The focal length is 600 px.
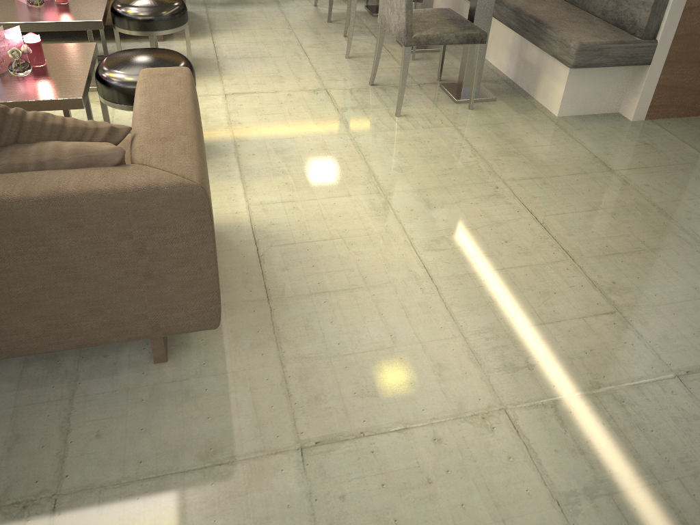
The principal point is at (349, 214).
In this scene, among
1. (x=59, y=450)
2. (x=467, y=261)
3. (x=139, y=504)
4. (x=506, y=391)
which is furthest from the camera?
(x=467, y=261)

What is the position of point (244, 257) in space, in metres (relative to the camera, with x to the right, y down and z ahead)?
(-0.39, 0.16, 2.22)

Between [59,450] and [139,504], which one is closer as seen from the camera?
[139,504]

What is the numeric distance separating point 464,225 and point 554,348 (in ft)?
2.27

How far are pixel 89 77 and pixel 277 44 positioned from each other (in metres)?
1.87

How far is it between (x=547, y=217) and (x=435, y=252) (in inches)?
22.6

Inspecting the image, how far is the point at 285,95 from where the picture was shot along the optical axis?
347 cm

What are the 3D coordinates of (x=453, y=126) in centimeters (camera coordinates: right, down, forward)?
(56, -48, 324)

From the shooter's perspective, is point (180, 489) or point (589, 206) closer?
point (180, 489)

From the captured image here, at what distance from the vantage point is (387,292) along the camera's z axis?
2.10m

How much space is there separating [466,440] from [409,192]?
1.25 metres

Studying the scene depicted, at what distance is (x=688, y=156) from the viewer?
3078 mm

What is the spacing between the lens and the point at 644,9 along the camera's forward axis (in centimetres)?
311

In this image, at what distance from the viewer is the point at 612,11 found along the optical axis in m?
3.34

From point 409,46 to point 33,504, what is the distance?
8.31 feet

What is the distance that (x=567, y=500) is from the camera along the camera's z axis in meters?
1.49

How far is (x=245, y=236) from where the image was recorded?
233cm

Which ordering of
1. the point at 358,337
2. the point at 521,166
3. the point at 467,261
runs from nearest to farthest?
the point at 358,337, the point at 467,261, the point at 521,166

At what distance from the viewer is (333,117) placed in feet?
10.7

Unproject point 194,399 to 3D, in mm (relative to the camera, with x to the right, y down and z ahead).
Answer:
(-434, 515, 1686)

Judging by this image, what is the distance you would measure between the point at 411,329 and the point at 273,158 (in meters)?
1.23

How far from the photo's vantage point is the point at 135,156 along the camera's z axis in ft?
5.11

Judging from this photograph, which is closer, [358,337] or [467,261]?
[358,337]
